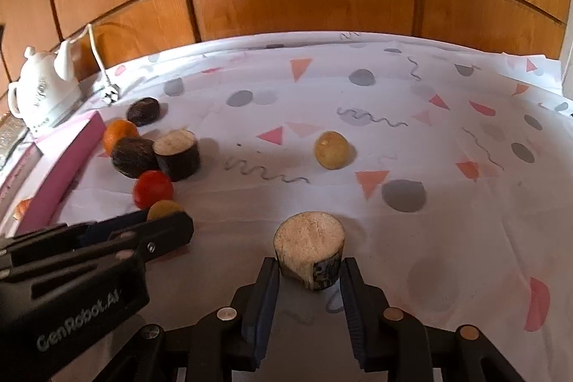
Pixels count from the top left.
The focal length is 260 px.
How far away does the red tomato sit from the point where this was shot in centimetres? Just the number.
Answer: 15
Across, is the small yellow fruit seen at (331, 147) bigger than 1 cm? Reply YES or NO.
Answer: YES
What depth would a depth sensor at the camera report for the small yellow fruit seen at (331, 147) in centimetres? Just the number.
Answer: 18
